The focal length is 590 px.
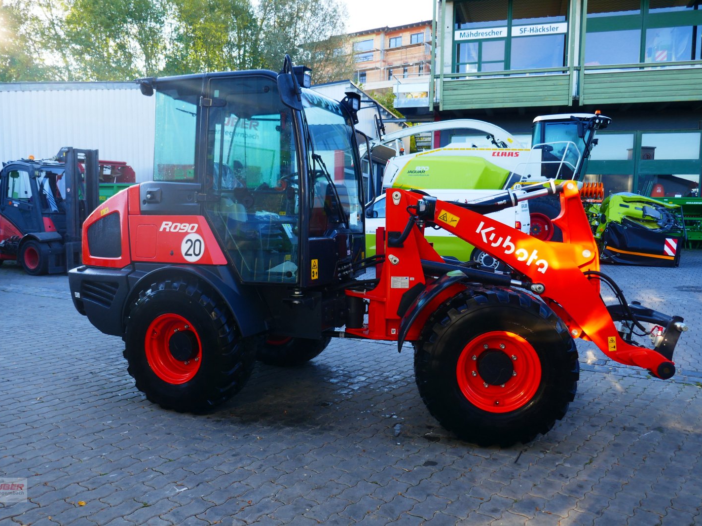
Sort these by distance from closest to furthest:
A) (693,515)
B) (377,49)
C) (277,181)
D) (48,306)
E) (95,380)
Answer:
(693,515) < (277,181) < (95,380) < (48,306) < (377,49)

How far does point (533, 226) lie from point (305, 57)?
1103 inches

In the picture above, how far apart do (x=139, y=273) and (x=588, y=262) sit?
141 inches

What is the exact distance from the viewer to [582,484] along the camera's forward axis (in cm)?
356

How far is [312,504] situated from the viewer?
332 cm

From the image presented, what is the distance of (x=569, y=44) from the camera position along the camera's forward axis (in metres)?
19.8

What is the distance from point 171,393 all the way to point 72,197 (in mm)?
9483

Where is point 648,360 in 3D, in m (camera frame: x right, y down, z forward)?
(2.02, 0.66, 4.05)

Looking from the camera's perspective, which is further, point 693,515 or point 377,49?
point 377,49

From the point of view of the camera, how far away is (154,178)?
192 inches

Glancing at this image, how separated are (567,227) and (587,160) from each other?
492 inches

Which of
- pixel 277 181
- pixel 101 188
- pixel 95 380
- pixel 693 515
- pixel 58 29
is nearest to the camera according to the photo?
pixel 693 515

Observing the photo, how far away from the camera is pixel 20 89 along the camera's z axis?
16.0m

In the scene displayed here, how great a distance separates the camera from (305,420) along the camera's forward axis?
462 centimetres

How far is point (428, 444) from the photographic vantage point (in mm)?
4139

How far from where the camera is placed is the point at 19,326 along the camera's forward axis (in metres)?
8.02

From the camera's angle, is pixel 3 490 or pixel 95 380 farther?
pixel 95 380

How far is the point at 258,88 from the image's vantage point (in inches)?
177

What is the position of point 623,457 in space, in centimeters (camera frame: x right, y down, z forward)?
(181, 129, 396)

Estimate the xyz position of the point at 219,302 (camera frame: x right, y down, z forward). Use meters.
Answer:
(-1.02, 0.30, 4.58)

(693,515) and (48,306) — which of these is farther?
(48,306)

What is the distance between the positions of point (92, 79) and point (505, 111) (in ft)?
87.2

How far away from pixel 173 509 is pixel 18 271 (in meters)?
12.5
